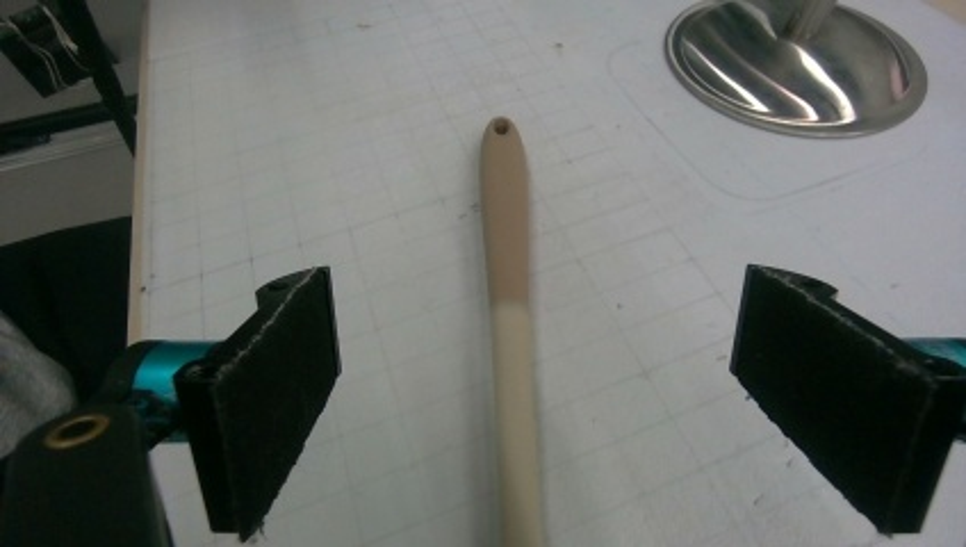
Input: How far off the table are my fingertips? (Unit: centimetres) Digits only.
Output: 8.9
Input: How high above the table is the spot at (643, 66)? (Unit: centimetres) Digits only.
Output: 0.0
